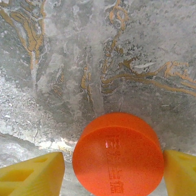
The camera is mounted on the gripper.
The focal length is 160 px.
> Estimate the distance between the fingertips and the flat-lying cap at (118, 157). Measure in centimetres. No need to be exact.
around 1 cm
